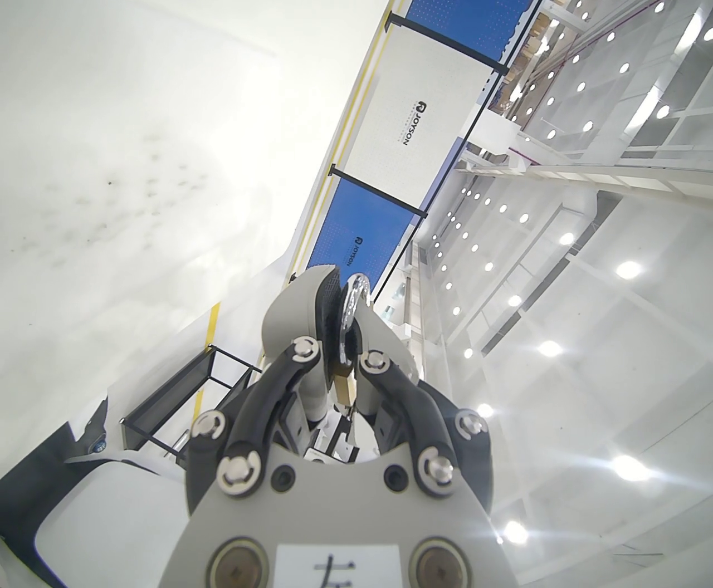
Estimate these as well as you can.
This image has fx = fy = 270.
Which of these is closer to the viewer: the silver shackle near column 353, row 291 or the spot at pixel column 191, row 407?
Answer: the silver shackle near column 353, row 291
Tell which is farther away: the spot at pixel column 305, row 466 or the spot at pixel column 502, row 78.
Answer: the spot at pixel column 502, row 78
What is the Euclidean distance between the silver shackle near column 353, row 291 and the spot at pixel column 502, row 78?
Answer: around 9.6 ft
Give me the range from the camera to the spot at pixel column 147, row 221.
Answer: around 0.7 ft
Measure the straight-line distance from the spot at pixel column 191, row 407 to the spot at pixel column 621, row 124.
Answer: around 24.3 ft
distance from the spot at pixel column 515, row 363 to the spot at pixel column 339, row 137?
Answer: around 16.2 ft
